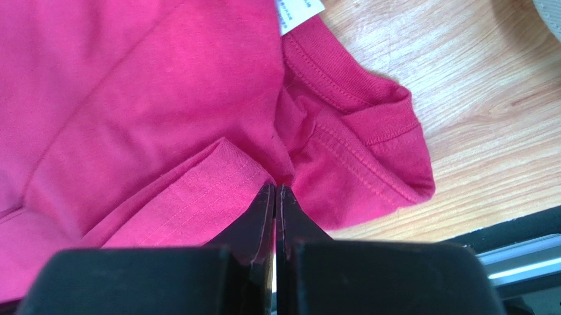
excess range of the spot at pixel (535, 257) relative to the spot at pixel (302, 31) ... 50 mm.
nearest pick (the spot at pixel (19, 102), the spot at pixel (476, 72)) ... The spot at pixel (476, 72).
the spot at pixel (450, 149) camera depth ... 174 mm.
